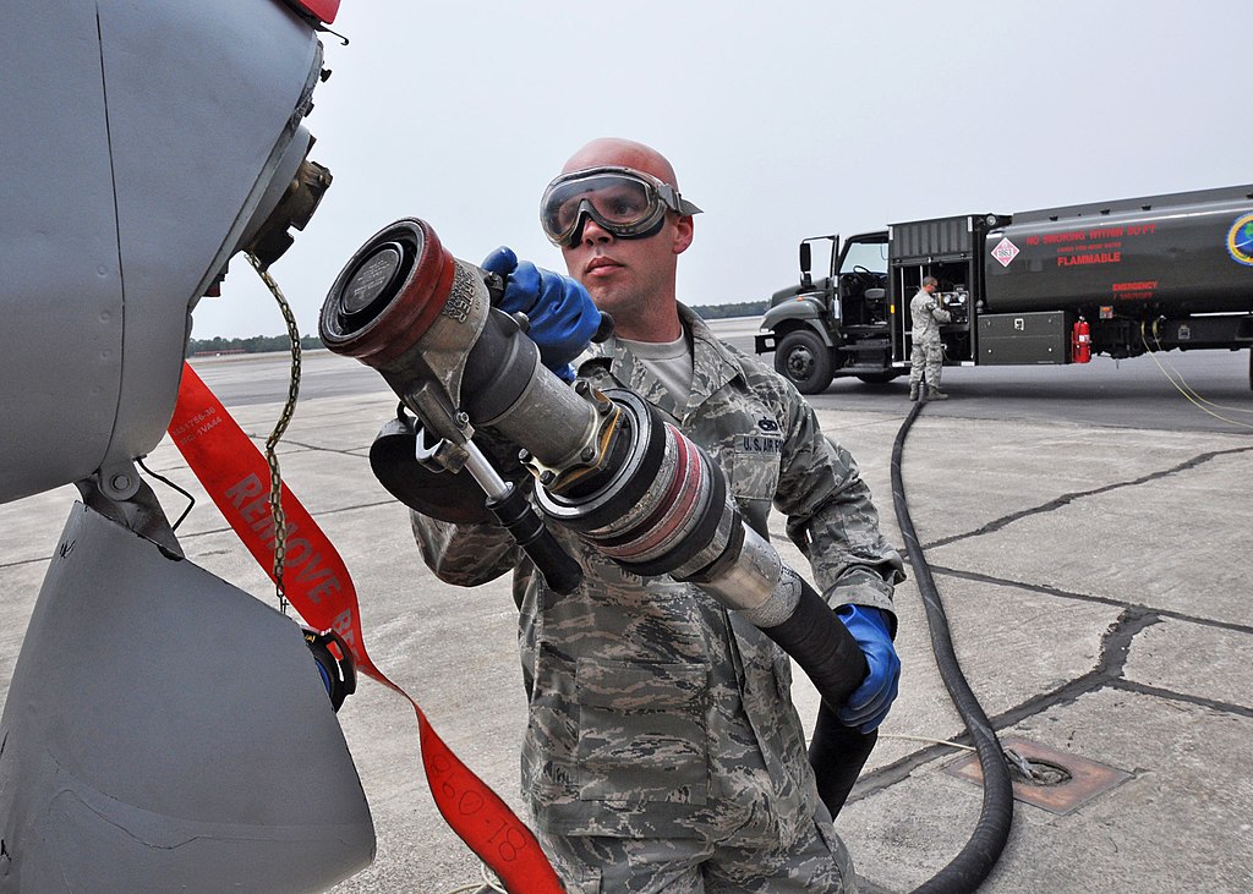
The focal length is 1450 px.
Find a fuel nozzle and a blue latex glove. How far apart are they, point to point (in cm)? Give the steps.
Fuel nozzle: at (564, 448), depth ≈ 126.9 cm
Blue latex glove: at (546, 308), depth ≈ 139.7 cm
Difference in the image plane ≈ 13.6 cm
Depth difference = 139.7 - 126.9 = 12.8 cm
Total distance = sqrt(difference in the image plane^2 + depth difference^2) = sqrt(13.6^2 + 12.8^2) = 18.7 cm
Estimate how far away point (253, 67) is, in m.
1.170
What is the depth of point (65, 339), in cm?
111.3
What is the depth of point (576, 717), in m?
1.832
